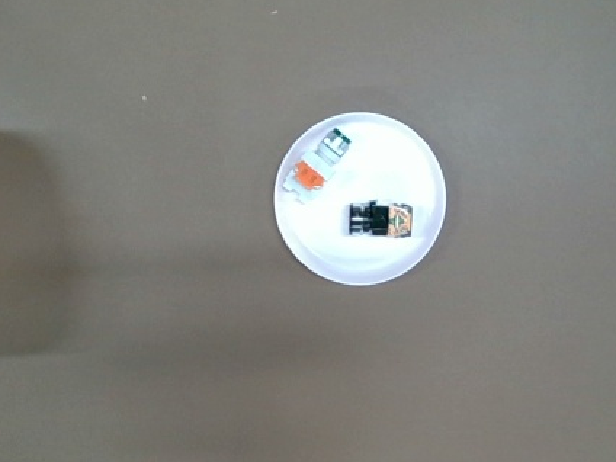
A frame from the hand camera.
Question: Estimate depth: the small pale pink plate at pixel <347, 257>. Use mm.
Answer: The camera is 629 mm from the small pale pink plate at pixel <347, 257>.

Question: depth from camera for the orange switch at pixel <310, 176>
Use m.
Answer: Maybe 0.59 m.

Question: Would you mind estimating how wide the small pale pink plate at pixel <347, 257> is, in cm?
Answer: Looks like 19 cm.

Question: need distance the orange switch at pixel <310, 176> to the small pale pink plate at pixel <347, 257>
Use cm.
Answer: approx 10 cm

